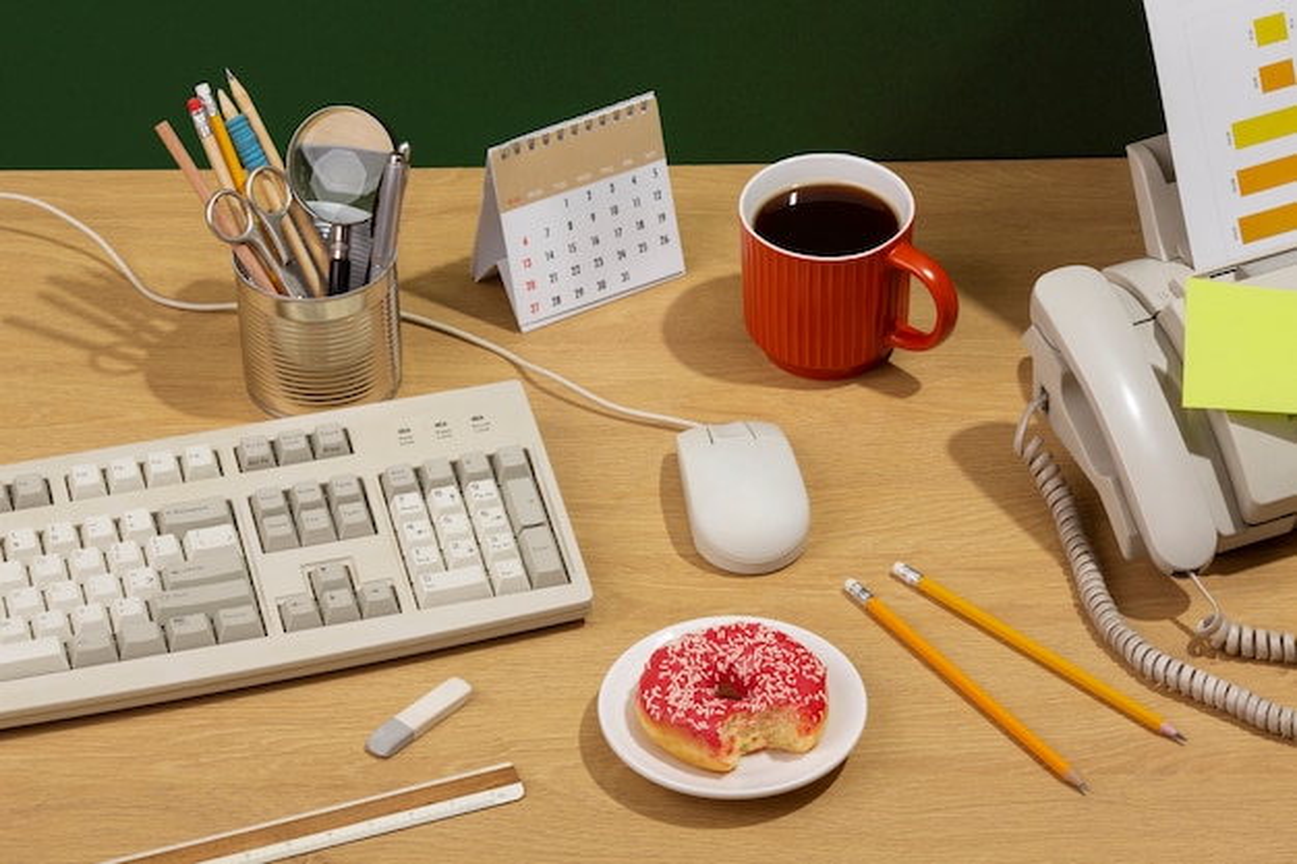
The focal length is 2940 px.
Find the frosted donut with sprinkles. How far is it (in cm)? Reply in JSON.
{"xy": [732, 695], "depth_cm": 145.5}
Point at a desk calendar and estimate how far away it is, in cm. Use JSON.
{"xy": [579, 214], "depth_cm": 168.6}
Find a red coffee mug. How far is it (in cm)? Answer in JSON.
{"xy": [836, 280], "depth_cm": 160.9}
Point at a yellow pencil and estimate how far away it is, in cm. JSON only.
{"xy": [1034, 651], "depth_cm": 148.6}
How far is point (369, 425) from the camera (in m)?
1.579
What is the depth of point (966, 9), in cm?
178.4
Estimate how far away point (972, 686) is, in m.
1.465
